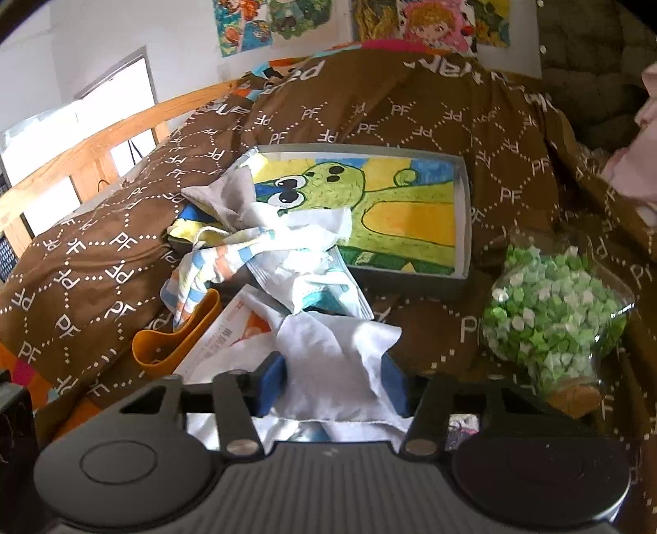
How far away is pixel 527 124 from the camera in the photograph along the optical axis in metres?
0.387

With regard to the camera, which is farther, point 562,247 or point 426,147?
point 426,147

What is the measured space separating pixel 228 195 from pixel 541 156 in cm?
47.4

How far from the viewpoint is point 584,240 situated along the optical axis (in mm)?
215

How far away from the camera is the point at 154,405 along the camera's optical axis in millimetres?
74

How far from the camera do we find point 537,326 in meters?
0.191

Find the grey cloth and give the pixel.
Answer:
[337, 362]

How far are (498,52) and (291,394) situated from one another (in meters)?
1.133

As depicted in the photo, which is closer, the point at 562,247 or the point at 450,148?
the point at 562,247

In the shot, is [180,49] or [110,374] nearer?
[110,374]

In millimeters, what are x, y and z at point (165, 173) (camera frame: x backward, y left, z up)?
(-450, 292, 196)

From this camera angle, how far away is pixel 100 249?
0.315m

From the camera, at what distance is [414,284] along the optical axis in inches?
10.86

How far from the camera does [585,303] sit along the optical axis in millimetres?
180

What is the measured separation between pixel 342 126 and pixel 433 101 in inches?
7.25

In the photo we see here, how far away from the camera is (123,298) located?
296 mm

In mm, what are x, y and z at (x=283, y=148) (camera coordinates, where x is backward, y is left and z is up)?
(-495, 87, 242)

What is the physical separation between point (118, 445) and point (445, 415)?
7.7cm
